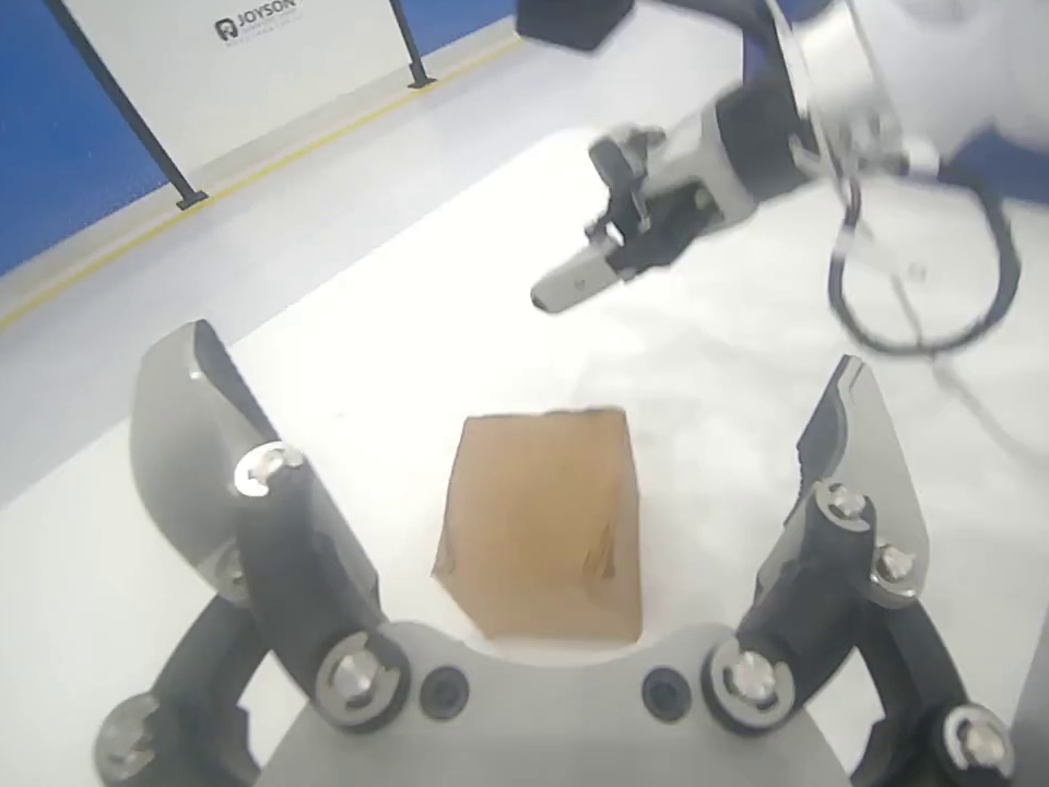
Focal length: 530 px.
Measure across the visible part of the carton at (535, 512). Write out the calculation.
Real size ≈ 10.8 cm
Edge pixels: (534, 414), (538, 641)
Apparent size = √((538 − 534)² + (641 − 414)²) = 227 px
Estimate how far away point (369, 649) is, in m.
0.060
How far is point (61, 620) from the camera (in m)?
0.318
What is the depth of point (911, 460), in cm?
28.6
